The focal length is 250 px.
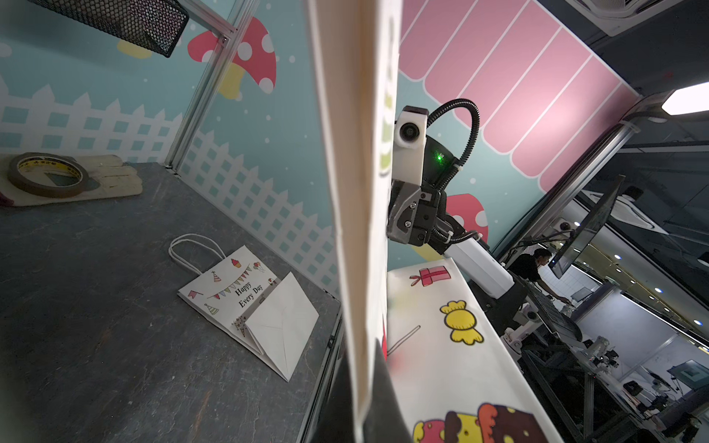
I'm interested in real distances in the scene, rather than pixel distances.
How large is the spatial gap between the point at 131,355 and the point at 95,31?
565mm

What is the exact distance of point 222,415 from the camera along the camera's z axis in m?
0.373

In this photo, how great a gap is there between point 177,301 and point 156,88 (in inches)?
20.75

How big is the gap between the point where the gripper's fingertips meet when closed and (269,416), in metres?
0.437

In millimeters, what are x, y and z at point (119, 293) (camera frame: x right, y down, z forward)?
(-401, 124, 415)

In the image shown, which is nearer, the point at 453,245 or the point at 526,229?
the point at 453,245

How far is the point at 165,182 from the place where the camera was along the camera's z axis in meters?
0.712

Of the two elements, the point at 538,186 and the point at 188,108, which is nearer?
the point at 538,186

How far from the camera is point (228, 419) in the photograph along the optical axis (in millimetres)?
375

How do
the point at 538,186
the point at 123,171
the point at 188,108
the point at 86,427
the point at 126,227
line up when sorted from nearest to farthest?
the point at 86,427 < the point at 126,227 < the point at 123,171 < the point at 538,186 < the point at 188,108

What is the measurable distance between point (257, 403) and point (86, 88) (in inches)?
26.88

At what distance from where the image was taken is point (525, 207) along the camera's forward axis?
28.26 inches

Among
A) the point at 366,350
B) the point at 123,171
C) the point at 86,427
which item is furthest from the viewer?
the point at 123,171

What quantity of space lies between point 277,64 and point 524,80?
68.7 centimetres

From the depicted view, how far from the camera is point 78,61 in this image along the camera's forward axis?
0.480 m

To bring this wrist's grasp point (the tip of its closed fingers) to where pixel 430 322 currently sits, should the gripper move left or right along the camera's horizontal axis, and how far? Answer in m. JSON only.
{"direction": "right", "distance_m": 0.055}

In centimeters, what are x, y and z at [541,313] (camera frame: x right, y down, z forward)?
(46.1, 23.3, 62.4)

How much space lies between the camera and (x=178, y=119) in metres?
0.754

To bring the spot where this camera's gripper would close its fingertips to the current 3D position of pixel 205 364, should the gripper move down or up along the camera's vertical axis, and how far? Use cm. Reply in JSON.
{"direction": "down", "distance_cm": 18.4}

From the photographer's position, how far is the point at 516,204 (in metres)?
0.719

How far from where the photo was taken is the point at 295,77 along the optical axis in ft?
2.407

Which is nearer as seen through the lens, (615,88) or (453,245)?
(453,245)

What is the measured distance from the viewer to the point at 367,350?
6.6 cm

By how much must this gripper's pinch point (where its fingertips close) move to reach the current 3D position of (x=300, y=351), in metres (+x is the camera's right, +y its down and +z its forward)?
(-0.128, 0.230, 0.449)

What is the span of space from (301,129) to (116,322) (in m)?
0.589

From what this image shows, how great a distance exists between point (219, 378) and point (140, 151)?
2.153 feet

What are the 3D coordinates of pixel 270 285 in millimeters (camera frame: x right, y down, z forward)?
(-224, 167, 630)
